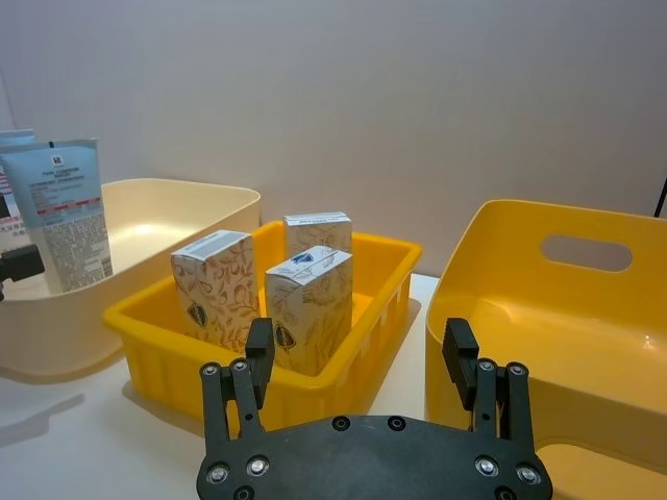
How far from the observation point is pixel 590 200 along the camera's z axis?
0.42 metres

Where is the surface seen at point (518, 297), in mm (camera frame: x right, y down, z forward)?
(199, 52, 443)

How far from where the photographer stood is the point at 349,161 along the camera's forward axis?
510 mm

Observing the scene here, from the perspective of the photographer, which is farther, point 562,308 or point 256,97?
point 256,97

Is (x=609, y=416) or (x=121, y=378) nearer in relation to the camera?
(x=609, y=416)

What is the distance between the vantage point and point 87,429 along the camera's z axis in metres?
0.28

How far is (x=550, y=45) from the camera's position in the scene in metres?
0.39

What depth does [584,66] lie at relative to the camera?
387mm

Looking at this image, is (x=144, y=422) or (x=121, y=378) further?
(x=121, y=378)

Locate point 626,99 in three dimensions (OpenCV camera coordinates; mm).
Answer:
(276, -143, 383)

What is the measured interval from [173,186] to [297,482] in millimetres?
587

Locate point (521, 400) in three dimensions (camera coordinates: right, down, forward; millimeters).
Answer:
(62, 50, 135)

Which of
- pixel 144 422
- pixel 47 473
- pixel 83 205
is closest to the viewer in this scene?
pixel 47 473

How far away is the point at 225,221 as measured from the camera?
1.544 feet

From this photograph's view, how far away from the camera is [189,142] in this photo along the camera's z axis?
59.6 centimetres

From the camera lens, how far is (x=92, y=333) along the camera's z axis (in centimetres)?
32.6

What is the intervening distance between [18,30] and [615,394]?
93.2 centimetres

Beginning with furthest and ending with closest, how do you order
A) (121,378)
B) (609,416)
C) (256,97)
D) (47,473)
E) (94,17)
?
(94,17) → (256,97) → (121,378) → (47,473) → (609,416)

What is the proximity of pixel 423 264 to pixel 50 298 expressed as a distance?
39.3cm

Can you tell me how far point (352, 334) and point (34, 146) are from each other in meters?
0.29

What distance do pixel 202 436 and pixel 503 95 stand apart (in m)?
0.42

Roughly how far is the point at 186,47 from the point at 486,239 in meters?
0.45

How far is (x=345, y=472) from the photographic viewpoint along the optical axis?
10.4cm
